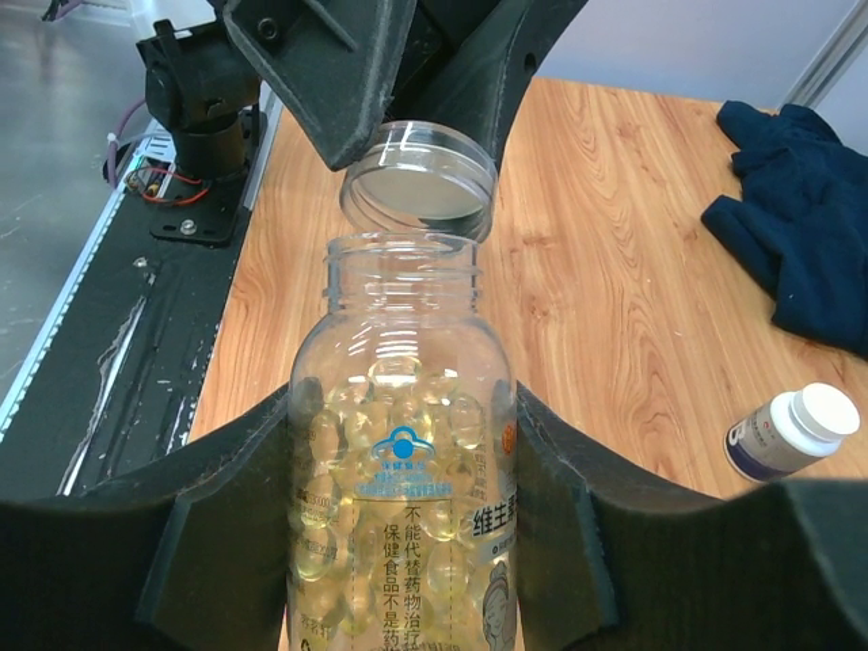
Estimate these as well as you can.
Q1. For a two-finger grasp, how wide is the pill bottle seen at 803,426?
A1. I'd estimate 5 centimetres.

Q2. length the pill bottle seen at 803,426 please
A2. Probably 9 centimetres.

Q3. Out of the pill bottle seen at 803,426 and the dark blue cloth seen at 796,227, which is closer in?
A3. The pill bottle is in front.

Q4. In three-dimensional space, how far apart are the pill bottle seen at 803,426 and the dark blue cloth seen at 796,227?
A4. ~31 centimetres

